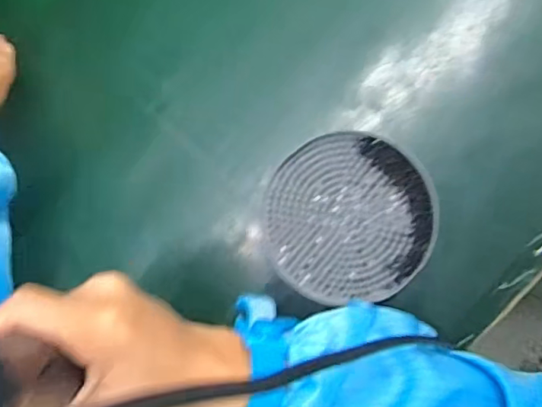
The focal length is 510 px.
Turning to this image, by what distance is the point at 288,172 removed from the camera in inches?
14.01

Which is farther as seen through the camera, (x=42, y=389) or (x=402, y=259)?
(x=402, y=259)

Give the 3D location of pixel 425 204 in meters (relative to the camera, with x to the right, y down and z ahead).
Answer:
(0.103, 0.001, 0.339)

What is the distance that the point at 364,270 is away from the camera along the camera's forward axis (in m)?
0.349

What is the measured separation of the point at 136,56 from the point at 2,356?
292 millimetres

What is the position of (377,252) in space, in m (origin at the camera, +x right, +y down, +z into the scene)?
(0.073, 0.033, 0.348)

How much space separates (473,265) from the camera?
1.184ft

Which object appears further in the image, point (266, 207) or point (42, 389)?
point (266, 207)

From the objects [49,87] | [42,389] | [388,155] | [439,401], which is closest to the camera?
[42,389]

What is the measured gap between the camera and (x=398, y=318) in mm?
315

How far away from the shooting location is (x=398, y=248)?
1.132 feet

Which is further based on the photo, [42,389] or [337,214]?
[337,214]

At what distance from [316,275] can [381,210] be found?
0.207 ft

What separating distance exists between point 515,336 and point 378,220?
0.797 m

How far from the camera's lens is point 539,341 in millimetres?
962

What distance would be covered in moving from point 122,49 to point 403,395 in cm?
34.2

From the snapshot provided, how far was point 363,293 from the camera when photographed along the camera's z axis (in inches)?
13.70

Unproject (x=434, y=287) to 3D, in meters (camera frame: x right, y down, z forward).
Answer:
(0.120, 0.062, 0.375)

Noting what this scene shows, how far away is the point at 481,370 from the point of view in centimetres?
29.7

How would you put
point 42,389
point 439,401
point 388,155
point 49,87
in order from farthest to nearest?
point 49,87 → point 388,155 → point 439,401 → point 42,389

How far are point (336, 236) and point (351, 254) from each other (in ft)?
0.053

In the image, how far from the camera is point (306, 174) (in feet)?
1.163

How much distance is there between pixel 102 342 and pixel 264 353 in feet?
0.295
